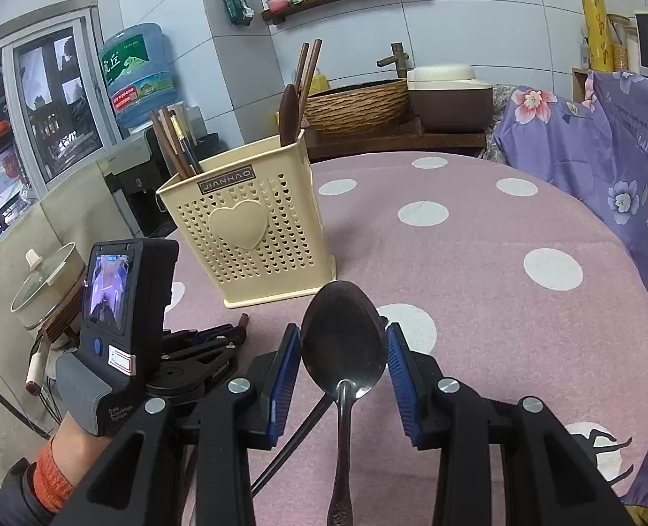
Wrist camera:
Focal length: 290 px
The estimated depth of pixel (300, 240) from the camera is 26.6 centimeters.
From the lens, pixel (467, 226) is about 32.8 centimeters away.
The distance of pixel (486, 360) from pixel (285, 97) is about 25.1 centimeters.
